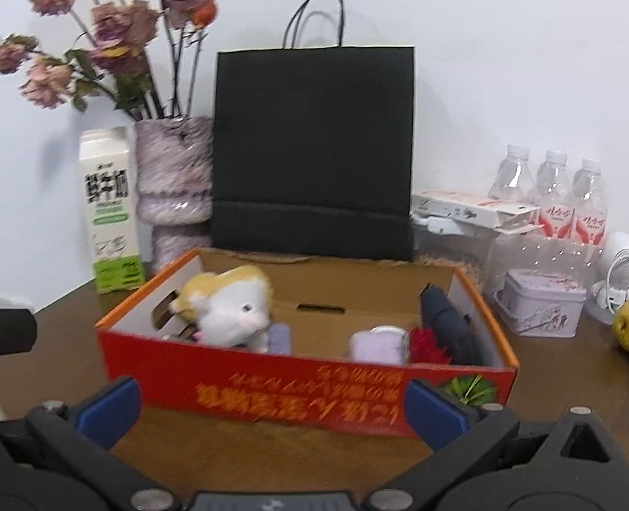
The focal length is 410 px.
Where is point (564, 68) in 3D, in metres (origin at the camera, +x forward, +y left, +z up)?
(0.474, -0.376, 0.282)

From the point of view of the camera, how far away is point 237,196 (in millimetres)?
516

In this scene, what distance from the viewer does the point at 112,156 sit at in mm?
492

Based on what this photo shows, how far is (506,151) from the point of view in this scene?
1.696ft

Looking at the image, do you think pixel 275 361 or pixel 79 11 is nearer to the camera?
pixel 275 361

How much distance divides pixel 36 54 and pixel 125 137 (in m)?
0.222

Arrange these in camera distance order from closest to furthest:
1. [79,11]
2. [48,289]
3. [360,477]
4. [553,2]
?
1. [360,477]
2. [553,2]
3. [79,11]
4. [48,289]

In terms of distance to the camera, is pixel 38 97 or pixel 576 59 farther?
pixel 576 59

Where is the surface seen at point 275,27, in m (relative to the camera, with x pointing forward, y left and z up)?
(0.544, 0.050, 0.346)

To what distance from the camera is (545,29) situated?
463 mm

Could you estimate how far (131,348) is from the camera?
28.9cm

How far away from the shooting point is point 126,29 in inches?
15.03

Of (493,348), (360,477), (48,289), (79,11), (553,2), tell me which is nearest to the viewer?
(360,477)

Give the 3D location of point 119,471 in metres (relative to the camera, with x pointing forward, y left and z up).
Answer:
(0.058, 0.033, -0.037)

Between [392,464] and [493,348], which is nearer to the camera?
[392,464]

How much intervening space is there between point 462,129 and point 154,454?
54.6 cm

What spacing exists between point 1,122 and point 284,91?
0.702 meters

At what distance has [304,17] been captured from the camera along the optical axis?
1.753 ft

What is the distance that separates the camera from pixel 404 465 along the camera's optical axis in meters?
0.261

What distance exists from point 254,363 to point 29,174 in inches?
29.69

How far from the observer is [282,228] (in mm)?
513

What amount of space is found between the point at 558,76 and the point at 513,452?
600mm

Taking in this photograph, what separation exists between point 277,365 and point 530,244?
0.416 m
